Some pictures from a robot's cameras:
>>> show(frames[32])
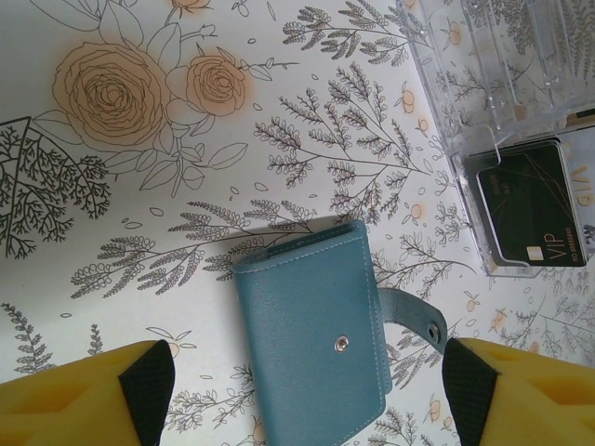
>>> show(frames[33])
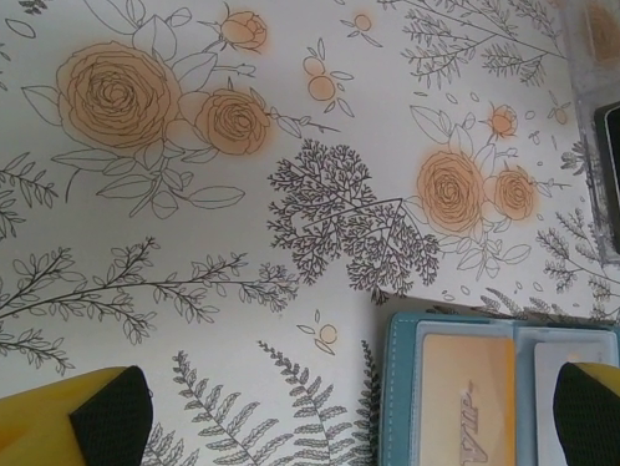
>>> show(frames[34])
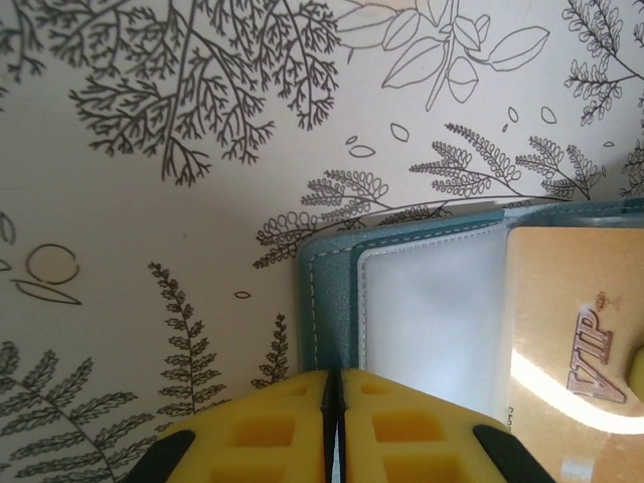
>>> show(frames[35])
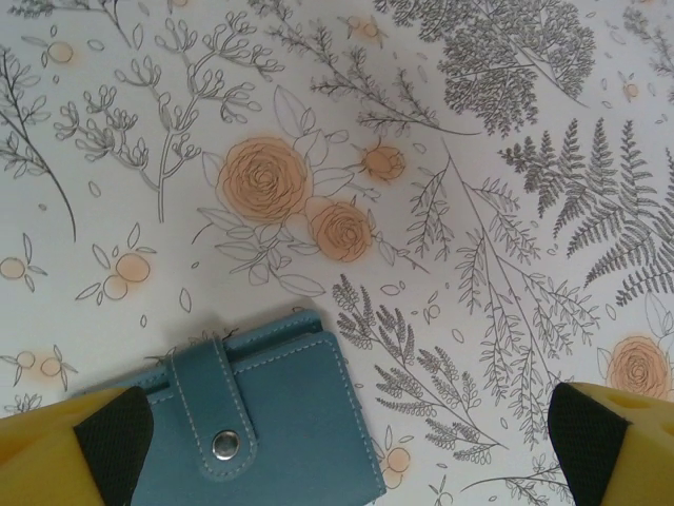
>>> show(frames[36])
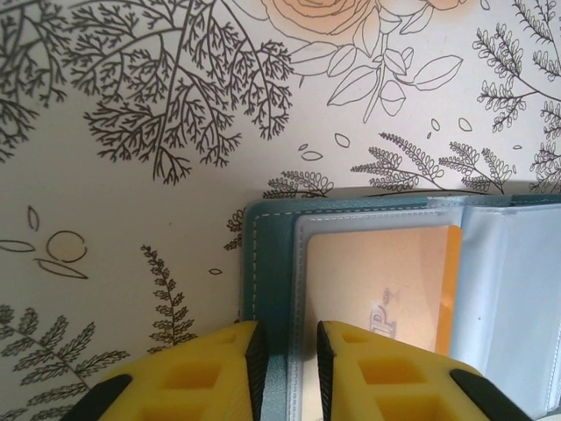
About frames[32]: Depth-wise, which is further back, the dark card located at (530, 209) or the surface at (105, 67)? The dark card located at (530, 209)
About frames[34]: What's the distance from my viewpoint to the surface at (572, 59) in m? Approximately 0.104m
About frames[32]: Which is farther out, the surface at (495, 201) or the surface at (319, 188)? The surface at (495, 201)
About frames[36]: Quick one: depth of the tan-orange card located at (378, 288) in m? Approximately 0.102m
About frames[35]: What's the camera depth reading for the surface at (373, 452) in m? Approximately 0.166m
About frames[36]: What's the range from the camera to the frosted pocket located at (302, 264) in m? Approximately 0.094m
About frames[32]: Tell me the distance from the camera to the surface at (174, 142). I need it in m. Approximately 0.149m
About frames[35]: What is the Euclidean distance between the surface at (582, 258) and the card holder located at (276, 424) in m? Approximately 0.175m
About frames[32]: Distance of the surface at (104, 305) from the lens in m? Approximately 0.137m
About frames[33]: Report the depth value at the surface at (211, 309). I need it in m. Approximately 0.176m
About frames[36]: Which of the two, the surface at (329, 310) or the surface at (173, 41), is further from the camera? The surface at (329, 310)
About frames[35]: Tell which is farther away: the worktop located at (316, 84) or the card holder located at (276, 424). The worktop
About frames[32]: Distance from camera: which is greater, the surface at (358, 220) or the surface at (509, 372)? The surface at (358, 220)
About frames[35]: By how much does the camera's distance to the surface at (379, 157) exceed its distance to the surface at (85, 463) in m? Approximately 0.123m
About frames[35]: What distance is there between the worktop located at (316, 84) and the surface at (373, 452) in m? Approximately 0.164m
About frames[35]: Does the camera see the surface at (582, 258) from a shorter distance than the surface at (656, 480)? No
